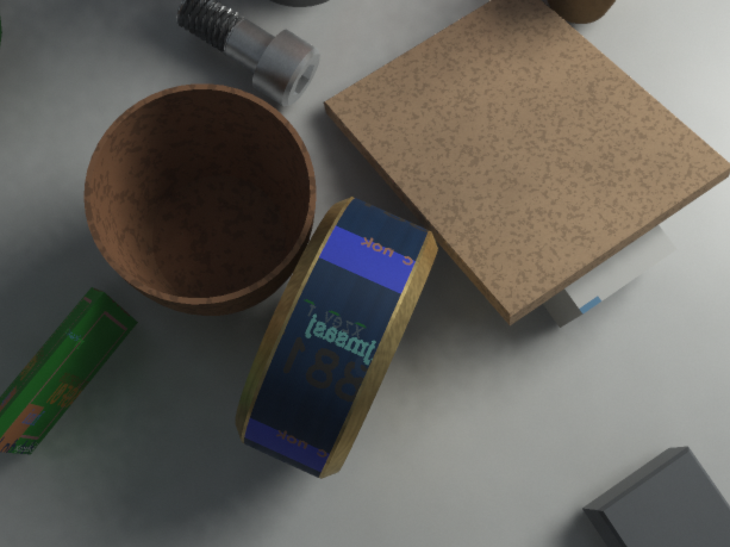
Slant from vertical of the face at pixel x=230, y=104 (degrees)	1
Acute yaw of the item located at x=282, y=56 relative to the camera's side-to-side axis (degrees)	33
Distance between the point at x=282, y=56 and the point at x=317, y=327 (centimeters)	12.5
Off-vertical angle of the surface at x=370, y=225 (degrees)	47
